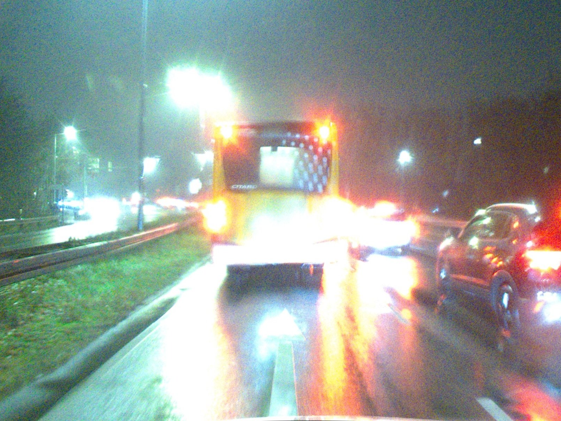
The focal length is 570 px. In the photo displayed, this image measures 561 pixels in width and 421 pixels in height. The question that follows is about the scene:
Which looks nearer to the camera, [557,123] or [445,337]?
[445,337]

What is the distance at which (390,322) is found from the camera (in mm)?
7539

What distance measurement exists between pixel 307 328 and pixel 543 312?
539 centimetres

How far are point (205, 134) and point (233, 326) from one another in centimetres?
343

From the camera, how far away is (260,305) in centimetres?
1073

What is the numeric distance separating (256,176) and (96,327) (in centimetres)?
442

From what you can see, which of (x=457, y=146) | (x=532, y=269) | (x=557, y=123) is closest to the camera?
(x=532, y=269)

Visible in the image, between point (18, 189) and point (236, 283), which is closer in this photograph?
point (236, 283)

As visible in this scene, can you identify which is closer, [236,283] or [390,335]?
[390,335]

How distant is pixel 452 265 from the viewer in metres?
9.23

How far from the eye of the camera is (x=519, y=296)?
6.40 metres

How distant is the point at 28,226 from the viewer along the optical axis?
39569 mm

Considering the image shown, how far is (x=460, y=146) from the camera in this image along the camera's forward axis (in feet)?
158

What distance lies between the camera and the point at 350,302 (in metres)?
9.13

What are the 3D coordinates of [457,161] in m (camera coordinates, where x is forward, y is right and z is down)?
(48.75, 15.41, -4.04)

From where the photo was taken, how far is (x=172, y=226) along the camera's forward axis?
20.2 metres

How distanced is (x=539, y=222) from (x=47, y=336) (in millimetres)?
5766

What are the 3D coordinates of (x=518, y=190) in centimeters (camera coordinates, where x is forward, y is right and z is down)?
(3089, 1324, -105)

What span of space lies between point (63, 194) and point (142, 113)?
40.7 metres

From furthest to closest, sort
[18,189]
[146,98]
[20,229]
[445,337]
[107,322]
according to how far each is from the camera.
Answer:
[18,189], [20,229], [146,98], [107,322], [445,337]

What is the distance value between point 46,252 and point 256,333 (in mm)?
3886

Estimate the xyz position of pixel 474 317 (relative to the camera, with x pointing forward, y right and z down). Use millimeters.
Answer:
(7804, 2717, 1427)

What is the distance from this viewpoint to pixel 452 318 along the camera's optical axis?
7.80 metres
